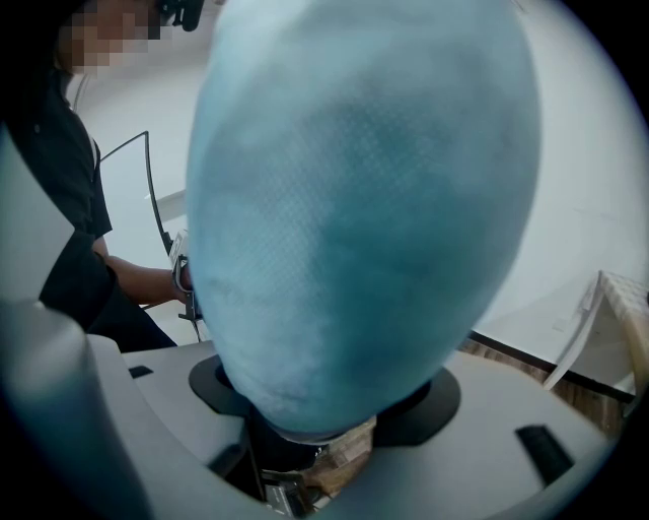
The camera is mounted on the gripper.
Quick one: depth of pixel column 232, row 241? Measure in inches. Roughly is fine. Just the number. 3
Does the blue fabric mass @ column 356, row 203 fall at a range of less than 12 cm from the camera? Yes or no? yes
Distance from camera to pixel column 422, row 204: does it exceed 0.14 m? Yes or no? no
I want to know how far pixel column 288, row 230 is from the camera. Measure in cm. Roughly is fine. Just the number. 7
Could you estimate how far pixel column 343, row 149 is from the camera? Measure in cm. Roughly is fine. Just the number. 6
